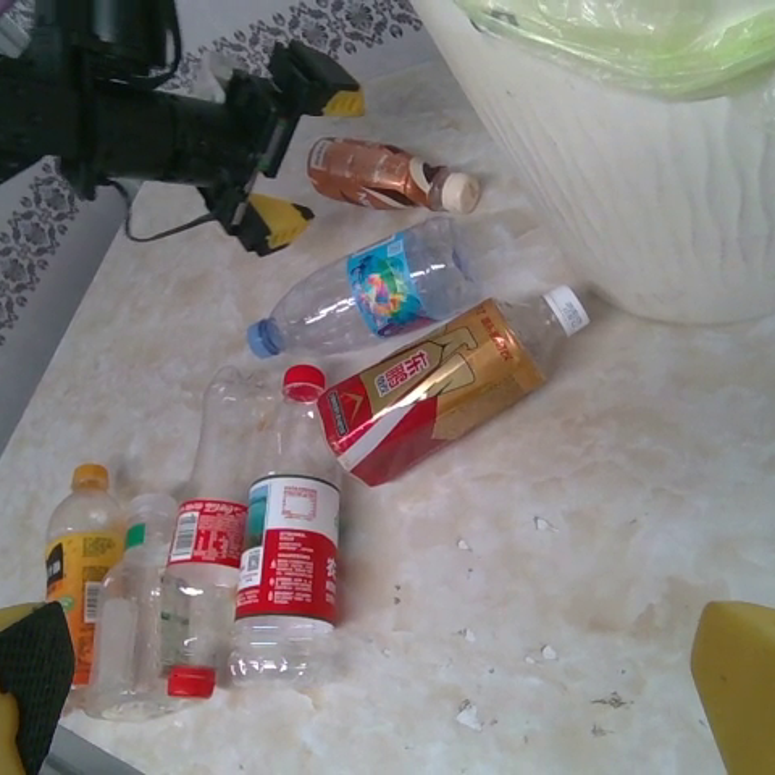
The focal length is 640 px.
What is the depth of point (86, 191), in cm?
38.4
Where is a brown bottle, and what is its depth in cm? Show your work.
Location: (365, 173)
Endpoints: (388, 209), (399, 149)
Span in pixels = √((399 − 388)² + (209 − 149)²) = 61 px
Real span ≈ 5.1 cm
Depth = focal length × real span ÷ span in pixels = 640 × 5.1 ÷ 61 = 53.5 cm
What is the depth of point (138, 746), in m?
0.453
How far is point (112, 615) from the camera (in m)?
0.444
